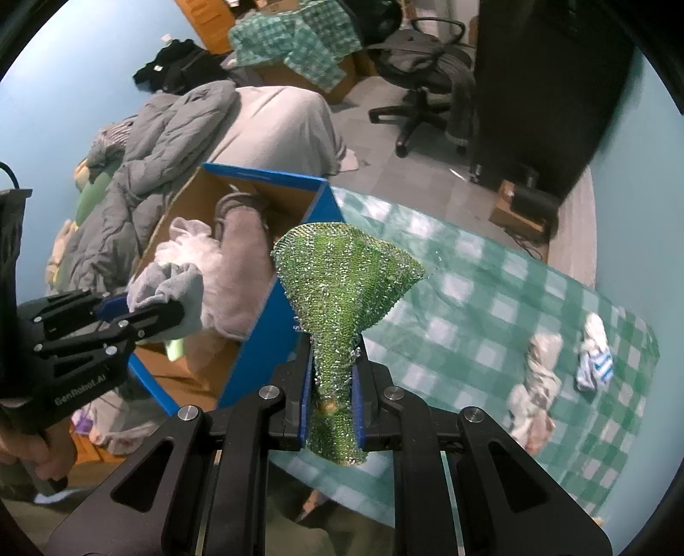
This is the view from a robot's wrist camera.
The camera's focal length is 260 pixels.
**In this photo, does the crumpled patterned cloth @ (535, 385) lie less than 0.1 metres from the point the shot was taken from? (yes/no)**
no

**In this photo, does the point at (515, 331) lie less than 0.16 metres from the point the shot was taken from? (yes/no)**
no

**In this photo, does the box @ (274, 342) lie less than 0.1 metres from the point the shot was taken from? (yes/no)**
no

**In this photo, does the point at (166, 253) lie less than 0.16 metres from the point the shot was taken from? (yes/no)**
no

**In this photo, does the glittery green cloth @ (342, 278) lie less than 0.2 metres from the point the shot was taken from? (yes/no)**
yes

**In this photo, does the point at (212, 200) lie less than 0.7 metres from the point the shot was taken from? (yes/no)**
yes

